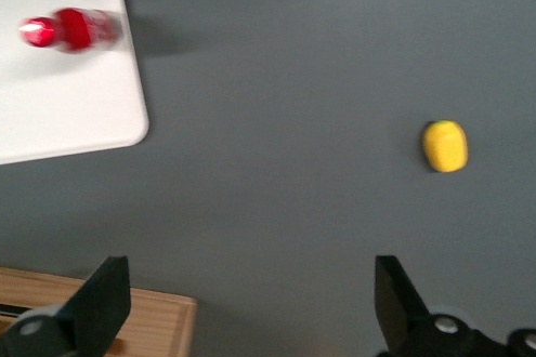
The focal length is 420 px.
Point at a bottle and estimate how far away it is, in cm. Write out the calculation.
Position in the image: (75, 28)
Edge pixels: (68, 8), (68, 51)
Apparent span = 51 - 8 = 43 px
Actual span: about 4.5 cm
Distance from the camera = focal length * actual span / apparent span = 420 * 4.5 / 43 = 44.0 cm
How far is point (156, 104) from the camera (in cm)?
58.5
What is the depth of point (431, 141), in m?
0.606
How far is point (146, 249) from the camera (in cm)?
63.0
